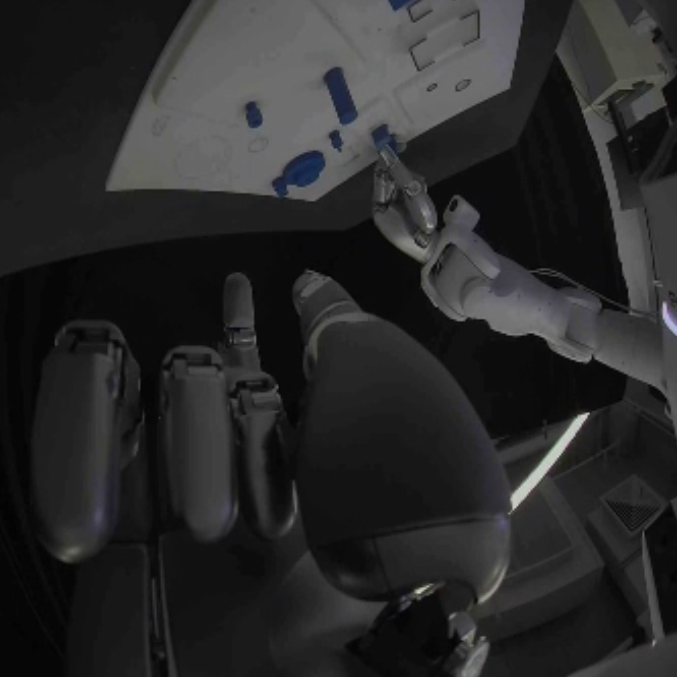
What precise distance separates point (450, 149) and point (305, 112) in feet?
1.390

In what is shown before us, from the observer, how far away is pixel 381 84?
23.9 cm

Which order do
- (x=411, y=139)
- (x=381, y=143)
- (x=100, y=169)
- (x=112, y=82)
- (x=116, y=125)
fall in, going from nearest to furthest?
(x=112, y=82), (x=116, y=125), (x=100, y=169), (x=381, y=143), (x=411, y=139)

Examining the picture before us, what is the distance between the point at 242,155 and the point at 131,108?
0.448ft

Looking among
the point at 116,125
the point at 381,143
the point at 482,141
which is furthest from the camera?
the point at 482,141

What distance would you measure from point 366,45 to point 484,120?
365 millimetres

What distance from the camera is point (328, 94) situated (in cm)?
21.1

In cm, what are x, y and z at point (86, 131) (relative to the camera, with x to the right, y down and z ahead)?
(-17.9, -12.5, 12.1)

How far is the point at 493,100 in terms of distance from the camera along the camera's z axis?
346mm

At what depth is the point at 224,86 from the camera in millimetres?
149

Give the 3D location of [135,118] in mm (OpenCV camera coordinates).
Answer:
(-145, -133, 140)

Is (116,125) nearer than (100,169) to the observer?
Yes

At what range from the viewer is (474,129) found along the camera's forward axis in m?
0.444

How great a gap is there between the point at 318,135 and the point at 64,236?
1.020ft

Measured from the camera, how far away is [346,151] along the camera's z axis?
0.358 m

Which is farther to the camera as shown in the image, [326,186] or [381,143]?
[326,186]

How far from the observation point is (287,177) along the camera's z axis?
339mm

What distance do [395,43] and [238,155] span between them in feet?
0.594

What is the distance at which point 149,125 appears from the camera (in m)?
0.152

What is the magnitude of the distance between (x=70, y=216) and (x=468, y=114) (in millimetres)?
565

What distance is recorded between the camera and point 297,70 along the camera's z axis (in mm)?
169

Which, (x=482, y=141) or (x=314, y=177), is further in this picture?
(x=482, y=141)

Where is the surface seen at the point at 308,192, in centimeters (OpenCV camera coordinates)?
(-5.0, -20.7, 45.3)
